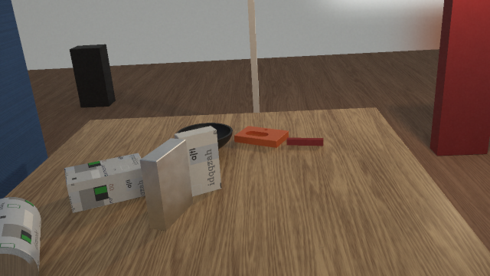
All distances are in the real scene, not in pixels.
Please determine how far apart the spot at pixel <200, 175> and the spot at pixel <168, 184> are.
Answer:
Around 8.6 centimetres.
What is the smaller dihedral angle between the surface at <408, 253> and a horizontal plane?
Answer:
Around 0 degrees.
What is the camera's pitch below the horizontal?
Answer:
Around 21 degrees.
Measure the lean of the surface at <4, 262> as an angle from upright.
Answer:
Around 0 degrees.
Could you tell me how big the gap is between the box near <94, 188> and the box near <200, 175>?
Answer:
Around 4.5 centimetres.
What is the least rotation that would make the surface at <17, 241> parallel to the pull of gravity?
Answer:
Around 55 degrees.
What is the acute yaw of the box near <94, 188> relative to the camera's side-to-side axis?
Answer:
Around 23 degrees.
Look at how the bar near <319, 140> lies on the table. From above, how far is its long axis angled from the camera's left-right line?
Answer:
Around 11 degrees.
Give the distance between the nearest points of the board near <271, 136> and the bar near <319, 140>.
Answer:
Around 0.9 centimetres.
